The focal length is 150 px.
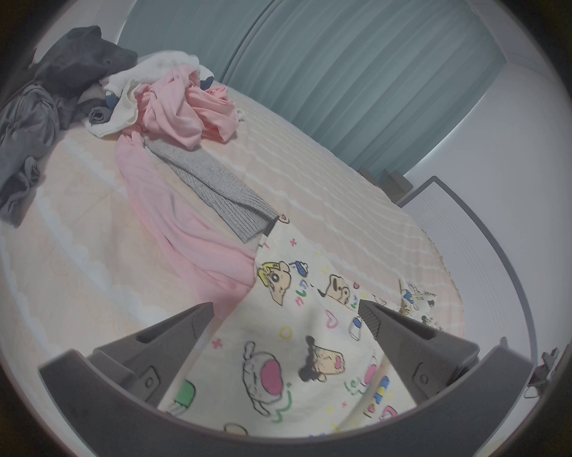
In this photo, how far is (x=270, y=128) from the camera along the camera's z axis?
0.51 metres

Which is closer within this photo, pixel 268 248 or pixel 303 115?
pixel 268 248

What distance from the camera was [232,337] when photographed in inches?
3.71

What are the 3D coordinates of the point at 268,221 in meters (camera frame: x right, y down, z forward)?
(-0.021, -0.009, 0.191)

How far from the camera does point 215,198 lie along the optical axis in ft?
0.56

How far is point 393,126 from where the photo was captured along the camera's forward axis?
38.45 inches

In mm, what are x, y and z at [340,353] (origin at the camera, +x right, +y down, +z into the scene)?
(60, 136, 133)

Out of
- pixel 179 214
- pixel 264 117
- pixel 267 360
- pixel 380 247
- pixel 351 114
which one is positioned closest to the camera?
pixel 267 360

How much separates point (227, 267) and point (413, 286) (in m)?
0.52

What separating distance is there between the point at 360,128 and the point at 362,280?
1257 millimetres

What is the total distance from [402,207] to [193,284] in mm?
1458

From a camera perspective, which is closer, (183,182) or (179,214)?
(179,214)

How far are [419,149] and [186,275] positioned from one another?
5.891 ft

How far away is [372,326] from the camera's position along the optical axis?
2.80 inches

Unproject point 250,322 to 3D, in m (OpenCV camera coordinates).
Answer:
(-0.026, 0.069, 0.102)

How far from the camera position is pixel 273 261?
14.3 cm

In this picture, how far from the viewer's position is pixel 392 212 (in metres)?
0.65

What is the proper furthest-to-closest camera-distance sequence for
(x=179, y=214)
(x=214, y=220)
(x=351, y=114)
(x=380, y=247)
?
(x=351, y=114)
(x=380, y=247)
(x=214, y=220)
(x=179, y=214)

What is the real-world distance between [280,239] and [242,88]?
1.32 m

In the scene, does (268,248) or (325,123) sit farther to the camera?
(325,123)

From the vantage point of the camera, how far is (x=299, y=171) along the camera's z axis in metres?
0.39

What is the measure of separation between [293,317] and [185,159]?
0.730 ft

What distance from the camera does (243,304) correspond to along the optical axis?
0.11 m
